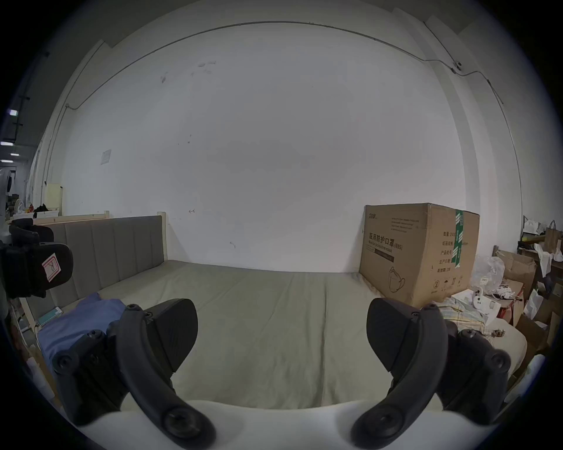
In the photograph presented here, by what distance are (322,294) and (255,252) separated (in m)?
0.54

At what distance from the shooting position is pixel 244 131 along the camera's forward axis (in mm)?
1052

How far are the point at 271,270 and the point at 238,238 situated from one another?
1.058 ft

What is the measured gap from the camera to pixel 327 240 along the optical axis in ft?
3.66

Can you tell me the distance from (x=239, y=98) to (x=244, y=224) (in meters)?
0.99

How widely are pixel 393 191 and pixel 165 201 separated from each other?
5.764 ft

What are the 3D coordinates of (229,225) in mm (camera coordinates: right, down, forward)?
(-359, 1, 1114)

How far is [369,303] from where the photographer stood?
0.68 metres

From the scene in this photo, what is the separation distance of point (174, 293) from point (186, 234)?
22.75 inches

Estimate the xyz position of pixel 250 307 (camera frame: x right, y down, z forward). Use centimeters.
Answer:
(-13.1, 34.8, 64.6)

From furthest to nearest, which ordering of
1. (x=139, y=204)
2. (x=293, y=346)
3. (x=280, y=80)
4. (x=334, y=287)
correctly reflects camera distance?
(x=139, y=204)
(x=280, y=80)
(x=334, y=287)
(x=293, y=346)

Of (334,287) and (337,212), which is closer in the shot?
(334,287)

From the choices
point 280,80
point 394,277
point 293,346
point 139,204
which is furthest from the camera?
point 139,204

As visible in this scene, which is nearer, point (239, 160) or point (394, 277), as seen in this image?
point (394, 277)

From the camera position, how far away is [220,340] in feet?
1.38

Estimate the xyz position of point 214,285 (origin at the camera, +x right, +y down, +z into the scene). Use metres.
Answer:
(-0.359, 0.323, 0.812)

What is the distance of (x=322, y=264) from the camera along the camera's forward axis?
3.707ft

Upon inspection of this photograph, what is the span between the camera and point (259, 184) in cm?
108.8

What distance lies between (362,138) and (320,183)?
1.634 ft

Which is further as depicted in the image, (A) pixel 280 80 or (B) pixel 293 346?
(A) pixel 280 80

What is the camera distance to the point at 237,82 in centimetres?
100.6

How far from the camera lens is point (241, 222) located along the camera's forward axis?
3.647 feet

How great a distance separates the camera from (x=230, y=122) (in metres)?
1.04
